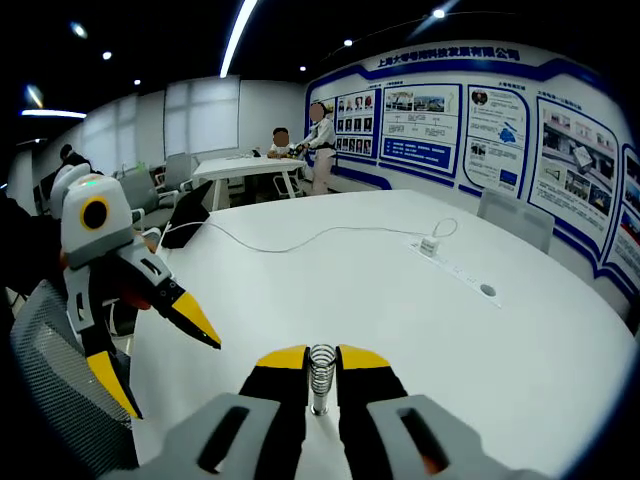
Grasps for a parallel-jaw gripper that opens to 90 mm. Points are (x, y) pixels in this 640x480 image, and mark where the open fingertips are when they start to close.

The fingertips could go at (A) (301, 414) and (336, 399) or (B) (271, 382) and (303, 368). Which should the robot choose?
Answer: A

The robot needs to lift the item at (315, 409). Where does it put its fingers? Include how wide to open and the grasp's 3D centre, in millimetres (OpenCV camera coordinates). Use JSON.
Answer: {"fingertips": [[310, 418], [323, 394]], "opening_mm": 29, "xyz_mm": [-7, 144, 151]}

